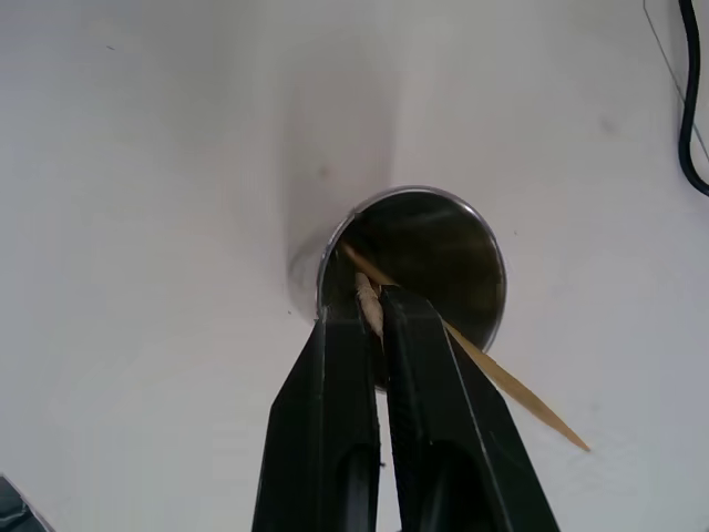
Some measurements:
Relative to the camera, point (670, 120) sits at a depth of 29.6 cm.
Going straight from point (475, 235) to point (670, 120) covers 25.3 cm.
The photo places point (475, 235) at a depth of 14.3 cm.
